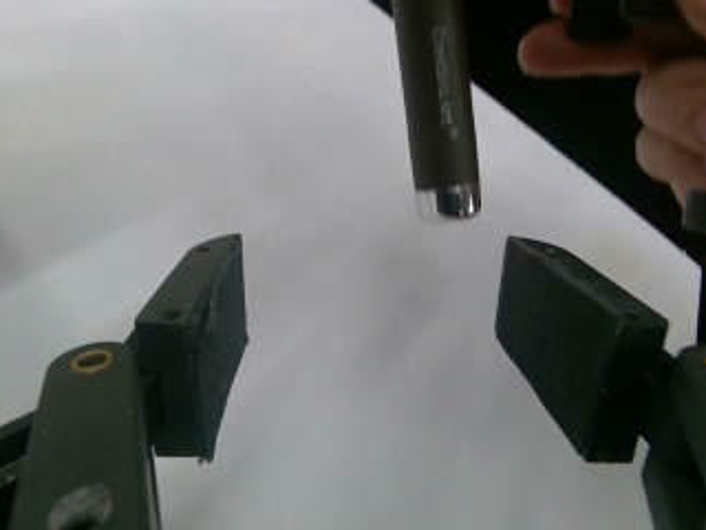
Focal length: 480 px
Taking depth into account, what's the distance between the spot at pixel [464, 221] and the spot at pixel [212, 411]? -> About 23.3 cm, straight-line.
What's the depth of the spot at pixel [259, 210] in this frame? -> 22.0 cm, roughly.
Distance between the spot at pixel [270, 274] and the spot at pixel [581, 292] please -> approx 14.1 cm
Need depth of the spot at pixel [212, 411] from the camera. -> Around 7.9 cm.
